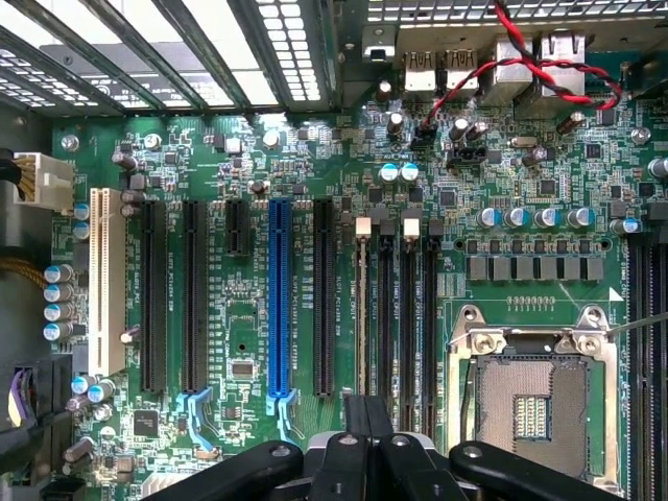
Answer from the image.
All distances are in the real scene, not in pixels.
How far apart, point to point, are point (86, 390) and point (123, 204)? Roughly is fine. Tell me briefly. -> Just about 9 cm.
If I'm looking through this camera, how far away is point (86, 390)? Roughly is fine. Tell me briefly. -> It's roughly 19 cm from the lens.
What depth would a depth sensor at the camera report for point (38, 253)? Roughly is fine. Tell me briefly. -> 20 cm.
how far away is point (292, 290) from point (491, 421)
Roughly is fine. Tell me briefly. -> About 11 cm.
